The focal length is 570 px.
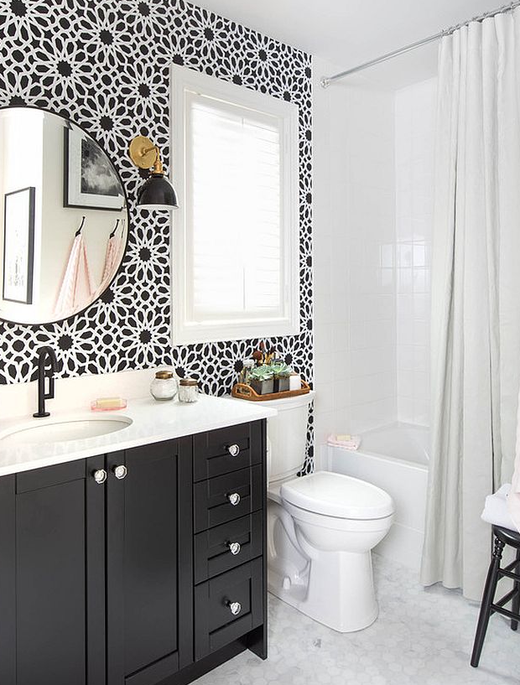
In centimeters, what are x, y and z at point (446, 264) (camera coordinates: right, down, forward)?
(84, -35, 256)

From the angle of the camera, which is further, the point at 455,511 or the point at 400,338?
the point at 400,338

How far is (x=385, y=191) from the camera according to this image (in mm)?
3621

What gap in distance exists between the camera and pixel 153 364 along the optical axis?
7.94ft

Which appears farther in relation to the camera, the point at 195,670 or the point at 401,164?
the point at 401,164

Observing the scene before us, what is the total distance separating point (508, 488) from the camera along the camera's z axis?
82.7 inches

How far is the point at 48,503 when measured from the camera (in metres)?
1.56

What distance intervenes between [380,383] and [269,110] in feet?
5.68

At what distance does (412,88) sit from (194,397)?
2.51 m

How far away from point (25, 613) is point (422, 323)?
9.17 ft

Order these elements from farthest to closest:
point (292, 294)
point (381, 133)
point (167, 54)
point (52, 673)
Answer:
point (381, 133), point (292, 294), point (167, 54), point (52, 673)

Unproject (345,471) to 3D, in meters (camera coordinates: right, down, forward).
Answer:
(0.48, 0.71, 3.12)

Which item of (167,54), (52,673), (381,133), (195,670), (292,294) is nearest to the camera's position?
(52,673)

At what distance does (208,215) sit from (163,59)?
0.65 meters

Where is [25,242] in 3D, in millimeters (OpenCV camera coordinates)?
(-824, -350, 2063)

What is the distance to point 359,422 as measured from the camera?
3417mm

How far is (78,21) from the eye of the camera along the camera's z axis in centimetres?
217

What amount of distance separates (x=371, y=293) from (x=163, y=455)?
2.06 meters

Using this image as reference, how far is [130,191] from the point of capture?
2.33m

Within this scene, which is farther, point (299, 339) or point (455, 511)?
point (299, 339)

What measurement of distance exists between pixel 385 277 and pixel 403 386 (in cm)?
72

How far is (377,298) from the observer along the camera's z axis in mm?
3550

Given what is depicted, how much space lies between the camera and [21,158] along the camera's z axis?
6.67 ft
